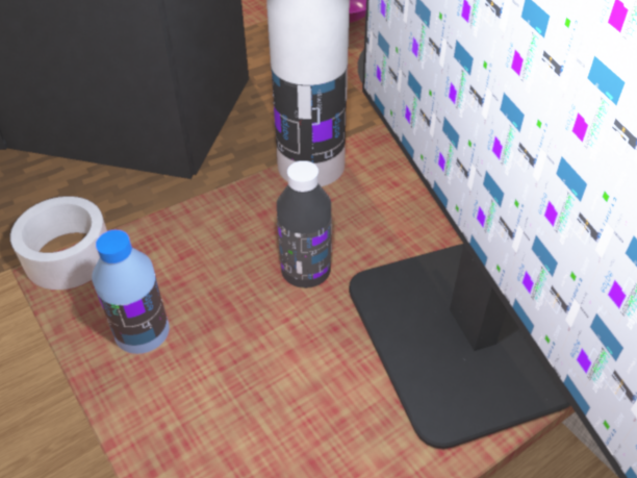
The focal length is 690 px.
Input: Camera-to-bottle at (309,57) range? Report lengths in centimeters.
Output: around 73.6 centimeters
Input: Distance of pixel (439,343) from the lens? Report lengths in centimeters.
Output: around 70.3 centimeters
Input: Taking 100 centimeters as the threshold, is pixel (464,231) beyond it from the camera?
Output: no
Input: How far is pixel (429,385) from me, looking through this camera? Report lengths in centimeters.
Output: around 66.9 centimeters
